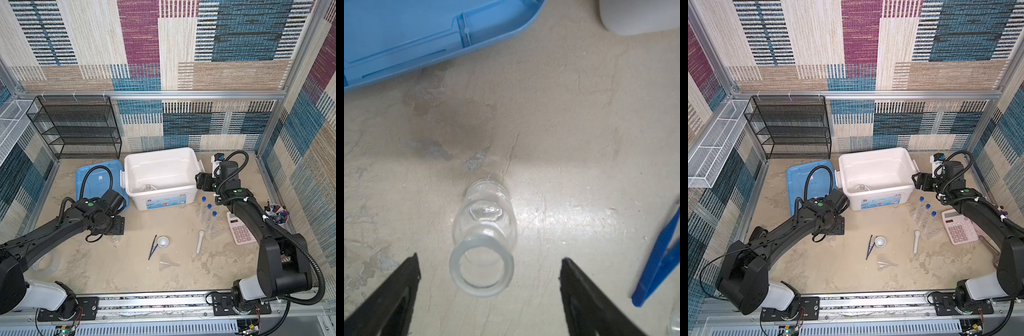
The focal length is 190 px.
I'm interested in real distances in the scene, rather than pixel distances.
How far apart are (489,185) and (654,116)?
14.9 centimetres

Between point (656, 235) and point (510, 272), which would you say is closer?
point (510, 272)

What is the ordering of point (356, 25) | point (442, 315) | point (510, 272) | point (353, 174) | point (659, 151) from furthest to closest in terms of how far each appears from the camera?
point (442, 315) > point (659, 151) > point (353, 174) > point (356, 25) > point (510, 272)

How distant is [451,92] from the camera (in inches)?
5.95

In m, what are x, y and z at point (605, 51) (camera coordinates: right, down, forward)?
(0.072, -0.086, 0.157)

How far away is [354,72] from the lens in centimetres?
13.4

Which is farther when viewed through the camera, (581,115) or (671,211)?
(671,211)

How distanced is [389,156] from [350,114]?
47mm

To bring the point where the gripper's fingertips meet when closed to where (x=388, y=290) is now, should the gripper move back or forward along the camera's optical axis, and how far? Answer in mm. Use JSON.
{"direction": "back", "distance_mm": 27}

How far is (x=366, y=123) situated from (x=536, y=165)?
15.3 cm

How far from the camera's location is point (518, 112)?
0.525 feet

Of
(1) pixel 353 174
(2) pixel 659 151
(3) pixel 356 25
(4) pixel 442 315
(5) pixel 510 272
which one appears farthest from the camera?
(4) pixel 442 315

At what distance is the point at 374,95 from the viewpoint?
14.5 centimetres

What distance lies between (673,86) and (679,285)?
178 millimetres

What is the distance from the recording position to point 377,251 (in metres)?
0.177

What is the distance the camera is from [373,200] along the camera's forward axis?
0.541ft

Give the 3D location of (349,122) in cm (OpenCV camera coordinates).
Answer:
(-14.4, -3.7, 14.8)

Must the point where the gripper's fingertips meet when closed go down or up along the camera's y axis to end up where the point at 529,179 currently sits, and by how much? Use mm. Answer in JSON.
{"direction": "up", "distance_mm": 39}

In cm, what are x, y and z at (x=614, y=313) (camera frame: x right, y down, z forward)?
(3.2, 4.3, 6.7)

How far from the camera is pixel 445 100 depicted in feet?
0.500

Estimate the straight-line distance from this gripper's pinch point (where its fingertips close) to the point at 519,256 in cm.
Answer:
10.3

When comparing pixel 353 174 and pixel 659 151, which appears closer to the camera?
pixel 353 174

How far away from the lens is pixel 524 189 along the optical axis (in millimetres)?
176

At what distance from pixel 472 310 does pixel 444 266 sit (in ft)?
0.185

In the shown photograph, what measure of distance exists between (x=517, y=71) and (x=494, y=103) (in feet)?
0.100

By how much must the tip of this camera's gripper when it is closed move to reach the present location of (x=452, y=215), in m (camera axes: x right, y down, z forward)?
(-0.044, -0.006, 0.081)

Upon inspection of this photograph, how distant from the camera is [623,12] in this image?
13.7cm
